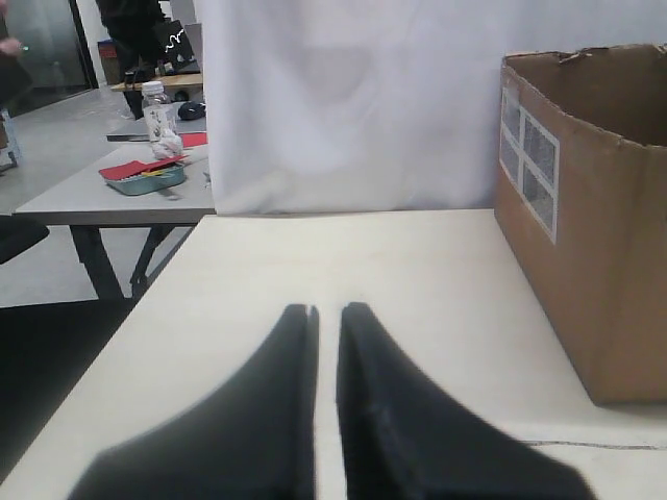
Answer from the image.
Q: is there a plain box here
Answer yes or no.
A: yes
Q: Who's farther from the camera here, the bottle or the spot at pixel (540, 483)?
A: the bottle
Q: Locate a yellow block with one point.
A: The camera can't see the yellow block from here.
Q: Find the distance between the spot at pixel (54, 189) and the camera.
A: around 0.898 m
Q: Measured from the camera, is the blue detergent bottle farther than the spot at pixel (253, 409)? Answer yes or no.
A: This image doesn't seem to have a blue detergent bottle in it.
